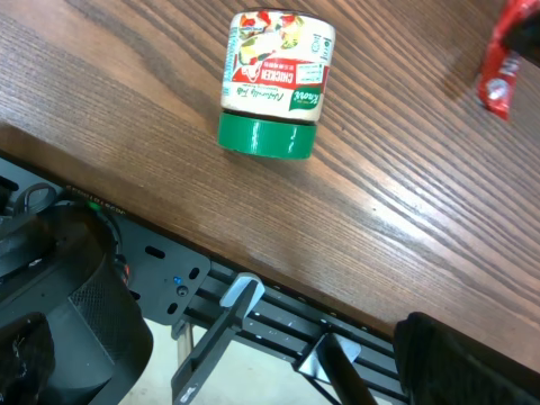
<question>To aim at the green-lidded chicken stock jar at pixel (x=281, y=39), must I shift up or down in what my camera sees? Use a full sentence.</question>
<answer>To point straight at the green-lidded chicken stock jar, the robot's hand shifts in its camera picture up.</answer>
<question>What's the approach-axis offset to the green-lidded chicken stock jar from the fingertips? Use a full sentence.</question>
<answer>In the pointing direction, the distance still to close between the jaws and the green-lidded chicken stock jar is 15.6 centimetres.</answer>
<question>By how much, and which way, is the green-lidded chicken stock jar off to the side of the gripper? Use a full sentence.</question>
<answer>Seen from the wrist camera, the green-lidded chicken stock jar is offset from the fingertips by 3.0 centimetres right.</answer>
